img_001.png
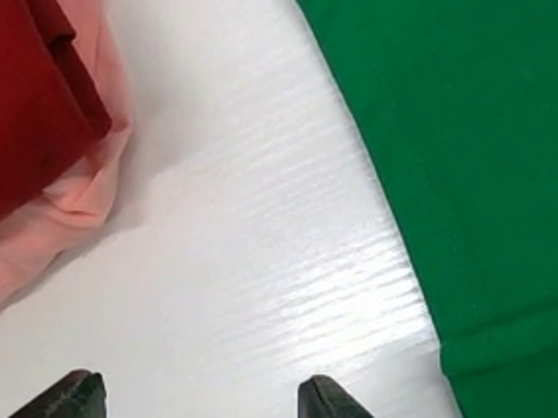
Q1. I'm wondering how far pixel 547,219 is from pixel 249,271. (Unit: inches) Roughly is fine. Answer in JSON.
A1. {"result_in": 4}

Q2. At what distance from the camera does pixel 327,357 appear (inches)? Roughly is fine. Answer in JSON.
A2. {"result_in": 10}

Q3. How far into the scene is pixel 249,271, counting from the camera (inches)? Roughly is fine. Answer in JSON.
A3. {"result_in": 11}

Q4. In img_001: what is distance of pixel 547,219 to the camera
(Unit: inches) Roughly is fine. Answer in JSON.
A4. {"result_in": 9}

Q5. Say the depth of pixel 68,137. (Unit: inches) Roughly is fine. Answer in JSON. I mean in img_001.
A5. {"result_in": 10}

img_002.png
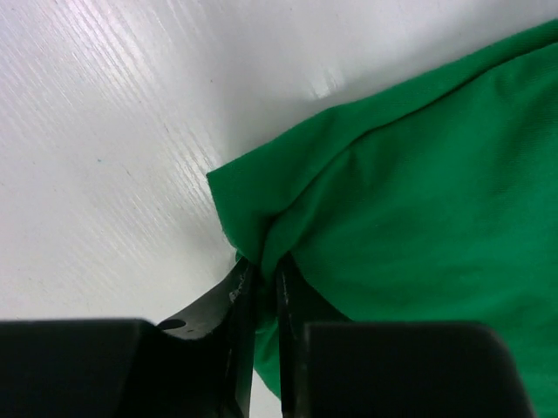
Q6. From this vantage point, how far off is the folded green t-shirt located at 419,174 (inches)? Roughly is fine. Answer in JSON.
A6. {"result_in": 5}

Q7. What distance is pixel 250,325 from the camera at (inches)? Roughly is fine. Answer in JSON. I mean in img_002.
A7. {"result_in": 4}

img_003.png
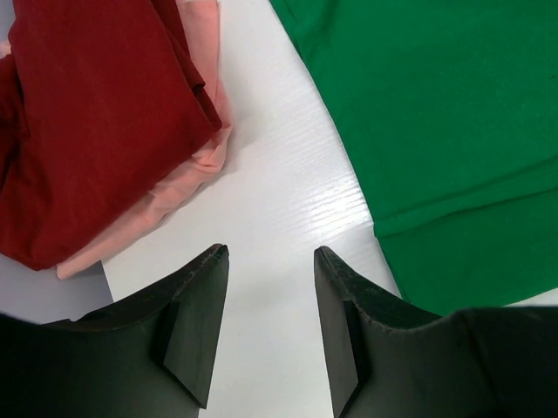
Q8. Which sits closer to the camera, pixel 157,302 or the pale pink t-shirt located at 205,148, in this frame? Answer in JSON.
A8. {"result": "pixel 157,302"}

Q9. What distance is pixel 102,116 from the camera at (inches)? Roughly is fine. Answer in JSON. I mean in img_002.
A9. {"result_in": 5}

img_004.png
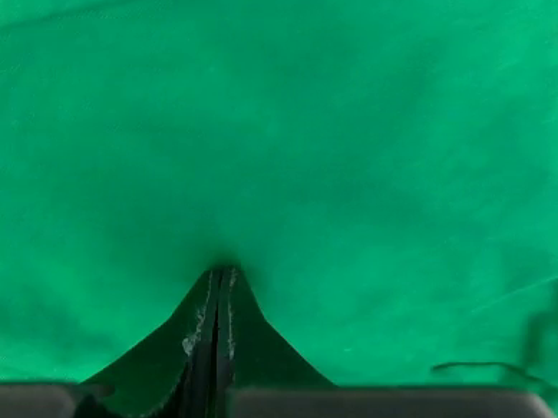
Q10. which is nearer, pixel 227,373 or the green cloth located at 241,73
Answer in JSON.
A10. {"result": "pixel 227,373"}

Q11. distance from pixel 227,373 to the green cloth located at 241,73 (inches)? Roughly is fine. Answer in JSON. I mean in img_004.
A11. {"result_in": 3}

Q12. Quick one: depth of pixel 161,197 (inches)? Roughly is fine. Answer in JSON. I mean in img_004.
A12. {"result_in": 6}

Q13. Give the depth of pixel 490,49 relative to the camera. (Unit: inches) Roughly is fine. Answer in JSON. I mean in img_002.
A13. {"result_in": 4}

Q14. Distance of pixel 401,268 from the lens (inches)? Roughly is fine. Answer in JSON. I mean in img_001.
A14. {"result_in": 10}

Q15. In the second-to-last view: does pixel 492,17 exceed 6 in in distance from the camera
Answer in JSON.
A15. {"result": true}

